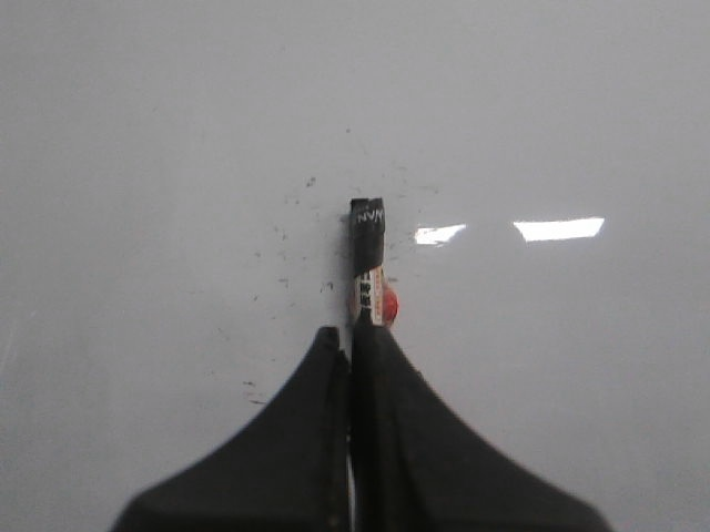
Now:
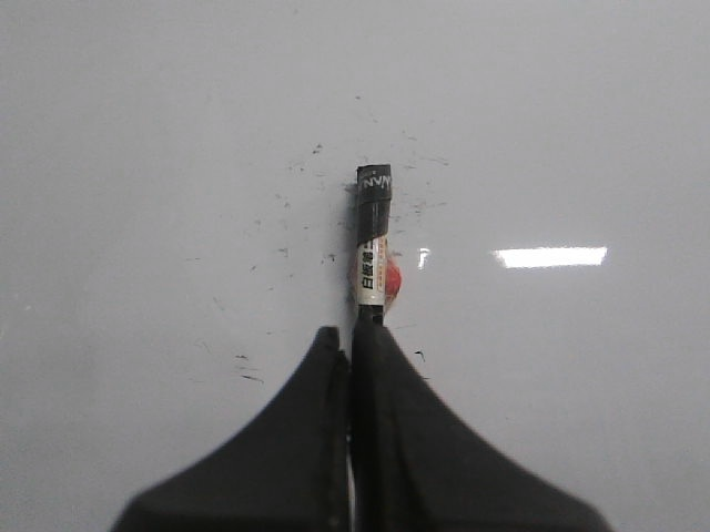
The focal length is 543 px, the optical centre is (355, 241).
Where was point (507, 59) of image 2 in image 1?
[492, 86]
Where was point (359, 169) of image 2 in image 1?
[353, 202]
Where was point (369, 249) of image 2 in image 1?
[366, 281]
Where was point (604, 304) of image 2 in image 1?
[590, 320]
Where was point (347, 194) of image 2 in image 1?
[342, 224]
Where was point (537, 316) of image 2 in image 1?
[527, 333]
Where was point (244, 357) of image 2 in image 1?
[251, 383]
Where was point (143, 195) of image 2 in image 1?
[146, 233]
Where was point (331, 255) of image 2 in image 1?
[329, 283]
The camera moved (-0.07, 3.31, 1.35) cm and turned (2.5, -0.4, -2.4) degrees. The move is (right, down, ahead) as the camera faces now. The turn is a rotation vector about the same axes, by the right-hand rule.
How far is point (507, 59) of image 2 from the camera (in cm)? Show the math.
Match in image 1: (492, 86)
Lens distortion: small
Without the rotation = (492, 86) rotated by (-2.5, 0.4, 2.4) degrees = (500, 117)
Shift in y = 117 − 59 = 58 px
Pixels from centre = 117 − 241 = -124 px
Depth = (focal length × move down − pixels from centre × move ahead) / shift = (543 × 3.31 − (-124) × 1.35) / 58 = (1797.33 − (-167.4)) / 58 = 1964.73 / 58 = 33.9 cm
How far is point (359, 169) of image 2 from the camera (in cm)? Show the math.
Match in image 1: (353, 202)
Lens distortion: small
Without the rotation = (353, 202) rotated by (-2.5, 0.4, 2.4) degrees = (358, 226)
Shift in y = 226 − 169 = 57 px
Pixels from centre = 226 − 241 = -15 px
Depth = (focal length × move down − pixels from centre × move ahead) / shift = (543 × 3.31 − (-15) × 1.35) / 57 = (1797.33 − (-20.25)) / 57 = 1817.58 / 57 = 31.9 cm
